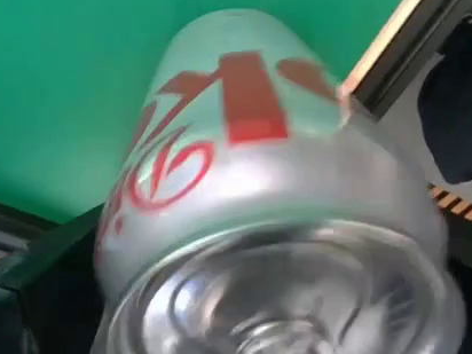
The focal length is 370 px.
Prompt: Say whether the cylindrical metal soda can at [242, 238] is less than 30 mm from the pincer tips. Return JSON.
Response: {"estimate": false}

